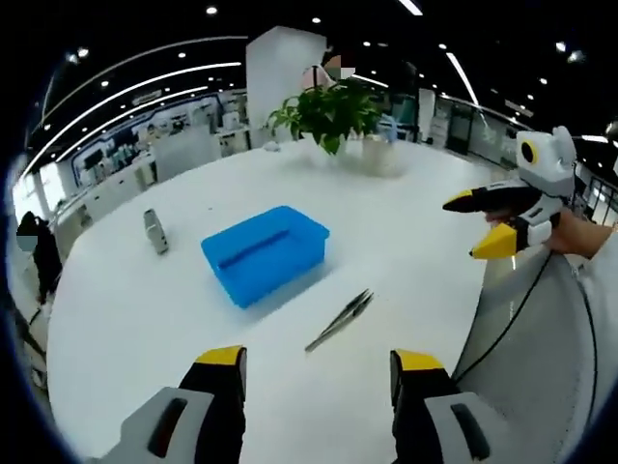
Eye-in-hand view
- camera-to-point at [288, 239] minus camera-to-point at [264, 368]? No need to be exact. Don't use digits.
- Seventeen centimetres.
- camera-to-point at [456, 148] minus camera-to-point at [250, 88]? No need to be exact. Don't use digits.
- One hundred seventy centimetres.
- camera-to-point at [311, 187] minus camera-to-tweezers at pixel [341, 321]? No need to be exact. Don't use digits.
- Thirty-one centimetres.
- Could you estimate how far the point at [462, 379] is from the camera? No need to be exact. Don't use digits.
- Seventeen centimetres.
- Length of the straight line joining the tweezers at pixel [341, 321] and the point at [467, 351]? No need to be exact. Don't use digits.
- Nineteen centimetres.
